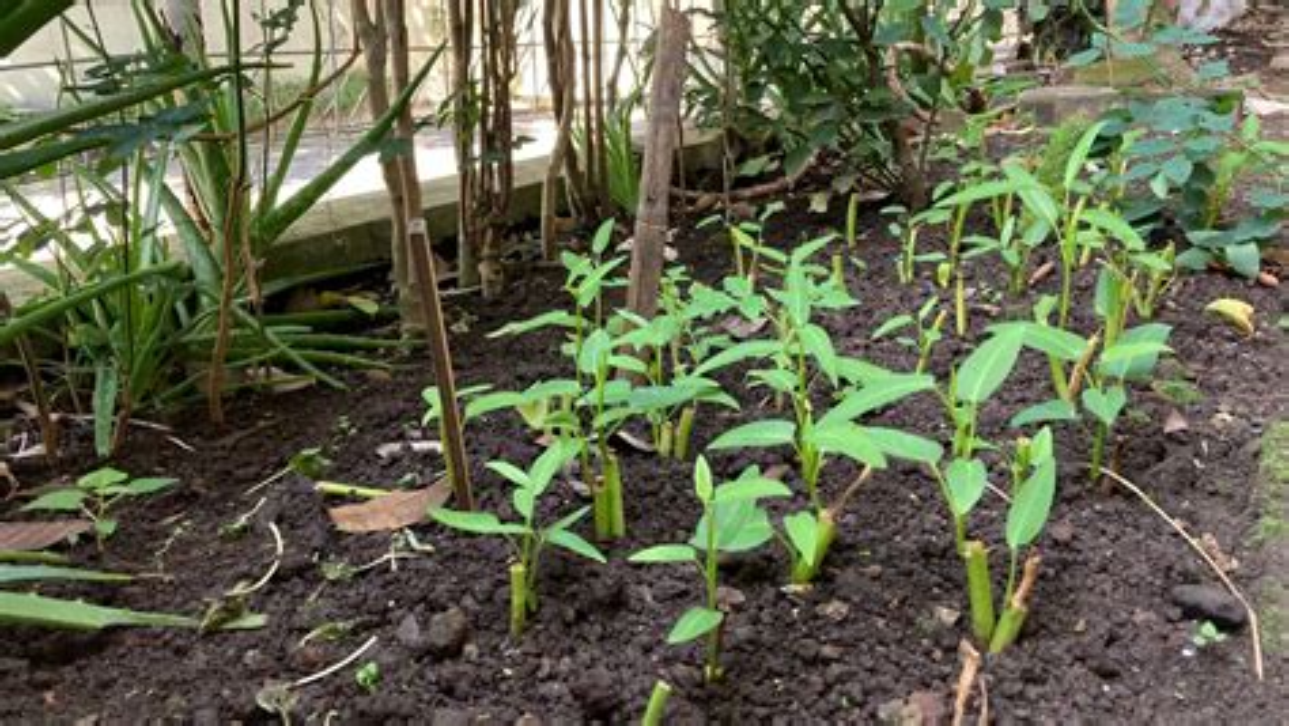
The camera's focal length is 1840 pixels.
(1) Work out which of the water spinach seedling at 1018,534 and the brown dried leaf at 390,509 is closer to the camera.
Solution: water spinach seedling
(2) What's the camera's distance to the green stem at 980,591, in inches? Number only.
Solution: 42.1
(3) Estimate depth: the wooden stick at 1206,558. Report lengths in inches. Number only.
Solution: 45.4
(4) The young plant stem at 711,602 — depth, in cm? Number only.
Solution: 103.5
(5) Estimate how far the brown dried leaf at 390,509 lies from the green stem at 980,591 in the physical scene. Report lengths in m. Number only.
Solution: 0.398
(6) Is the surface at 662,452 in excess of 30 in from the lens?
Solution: yes
